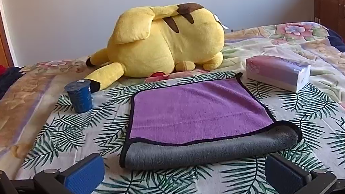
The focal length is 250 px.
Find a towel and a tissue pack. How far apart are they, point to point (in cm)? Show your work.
Towel: pixel (198, 114), depth ≈ 52.3 cm
Tissue pack: pixel (278, 72), depth ≈ 59.0 cm
Offset across the image ≈ 22.6 cm
Depth offset = 59.0 − 52.3 = 6.7 cm
Distance = √(offset across the image² + depth offset²) = √(22.6² + 6.7²) = 23.6 cm
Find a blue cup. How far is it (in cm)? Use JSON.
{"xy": [80, 95], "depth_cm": 55.9}
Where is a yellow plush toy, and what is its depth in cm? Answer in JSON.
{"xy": [167, 46], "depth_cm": 77.9}
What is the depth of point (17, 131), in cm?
52.5
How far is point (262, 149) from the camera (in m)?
0.389
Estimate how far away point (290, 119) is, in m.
0.478
